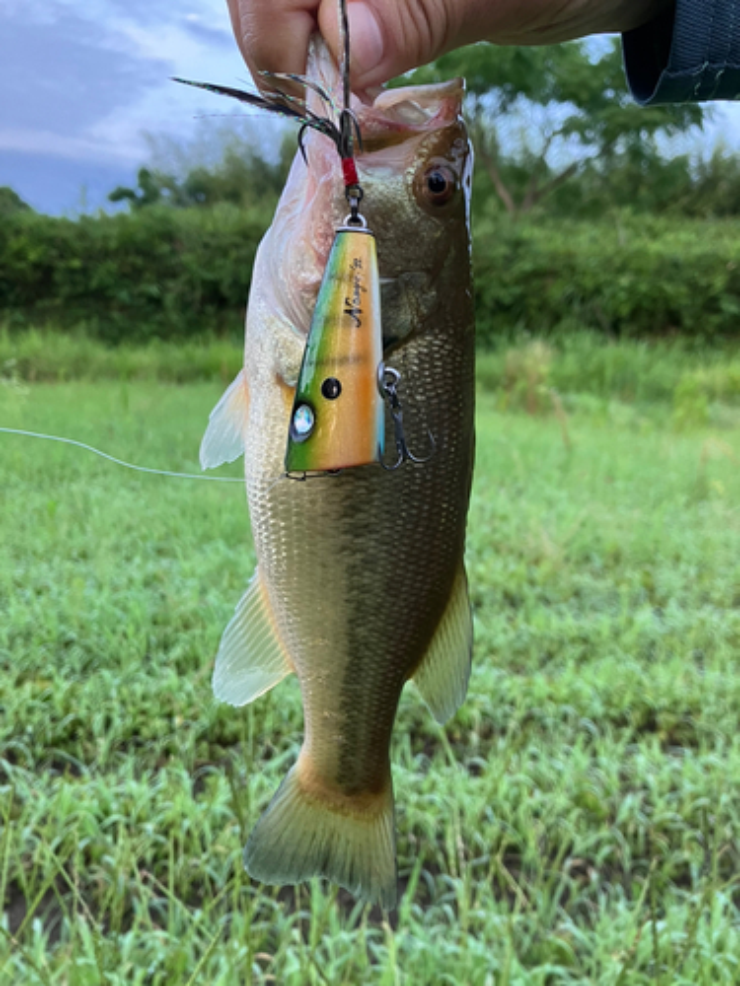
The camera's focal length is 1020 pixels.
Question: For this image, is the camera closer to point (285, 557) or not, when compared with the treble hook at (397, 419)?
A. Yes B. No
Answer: B.

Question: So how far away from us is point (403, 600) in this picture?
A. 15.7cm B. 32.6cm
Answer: B.

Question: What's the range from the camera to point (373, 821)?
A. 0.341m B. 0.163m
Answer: A.

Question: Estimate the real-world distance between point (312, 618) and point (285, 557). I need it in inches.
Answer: 0.9in

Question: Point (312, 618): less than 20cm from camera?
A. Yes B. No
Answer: B.

